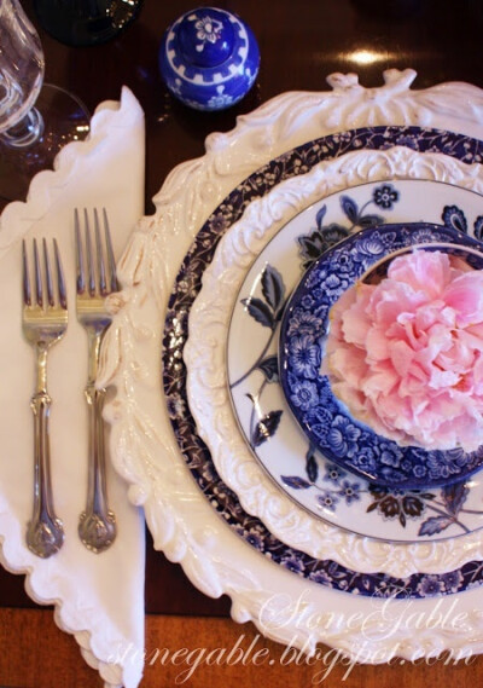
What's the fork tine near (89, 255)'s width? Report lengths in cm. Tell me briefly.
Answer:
Measured across, the fork tine near (89, 255) comes to 0.3 centimeters.
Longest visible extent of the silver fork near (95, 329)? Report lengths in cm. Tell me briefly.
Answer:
Measured end to end, the silver fork near (95, 329) is approximately 18.9 centimeters.
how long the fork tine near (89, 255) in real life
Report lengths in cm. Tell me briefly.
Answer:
The length of the fork tine near (89, 255) is about 4.9 centimeters.
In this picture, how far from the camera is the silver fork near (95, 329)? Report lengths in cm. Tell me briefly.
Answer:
From the lens, the silver fork near (95, 329) is about 58.0 centimeters away.
